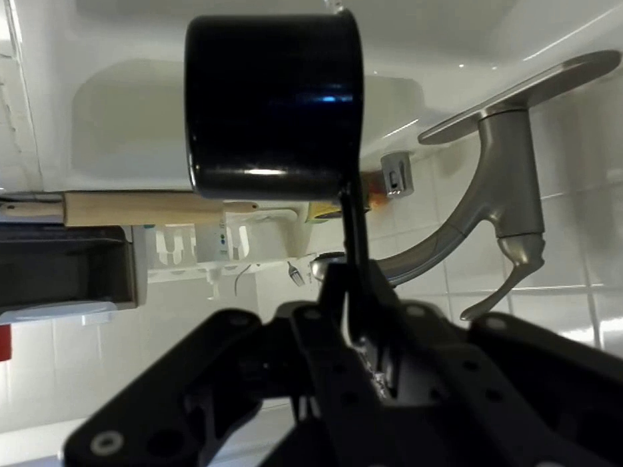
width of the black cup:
5.2cm
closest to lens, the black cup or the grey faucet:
the black cup
